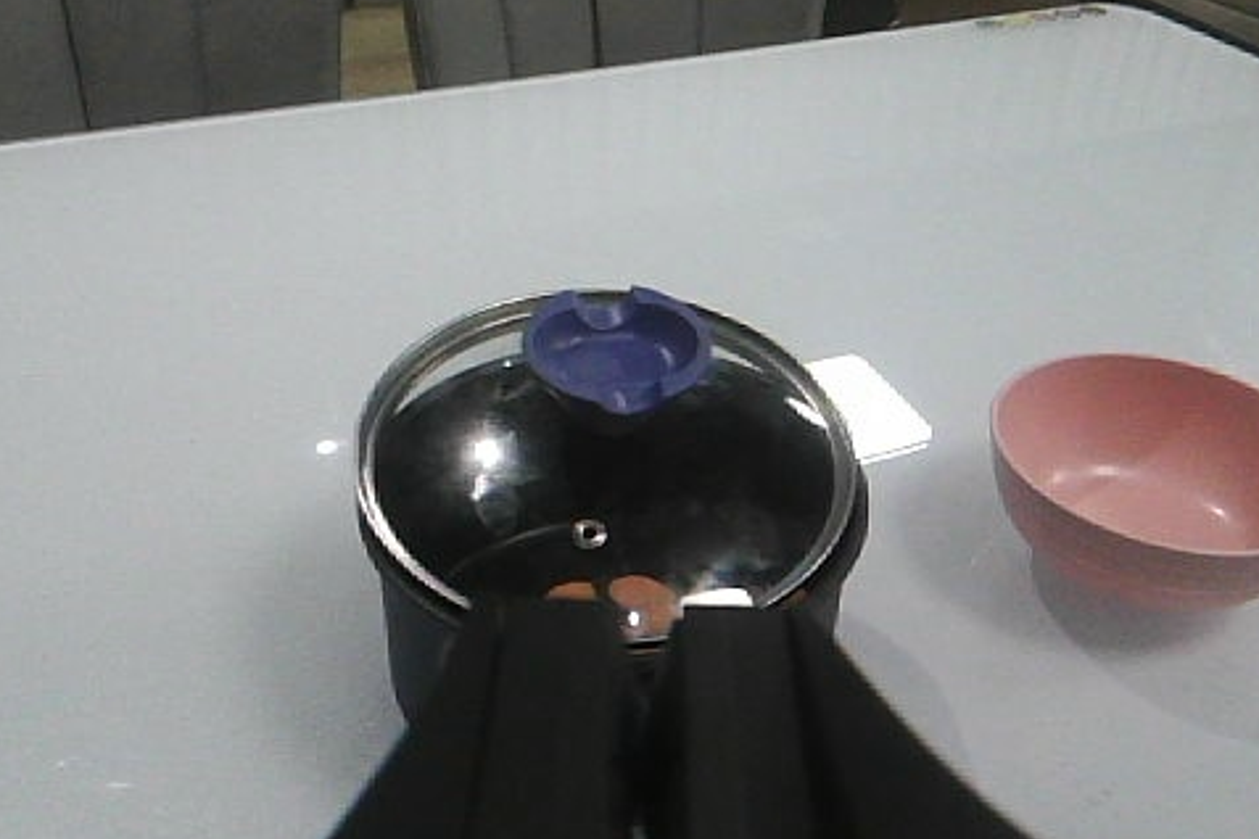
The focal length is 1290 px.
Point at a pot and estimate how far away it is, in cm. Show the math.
Location: (634, 423)
Endpoints: (363, 525), (849, 439)
Apparent span = √((849 - 363)² + (525 - 439)²) = 494 px
Physical span ≈ 16.5 cm
Depth = focal length × physical span / apparent span = 1290 × 16.5 / 494 = 43.1 cm
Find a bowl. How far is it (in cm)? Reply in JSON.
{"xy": [1167, 484], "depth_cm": 55.5}
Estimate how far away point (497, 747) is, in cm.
8.8
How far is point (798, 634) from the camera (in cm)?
10.3
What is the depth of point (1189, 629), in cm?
50.8
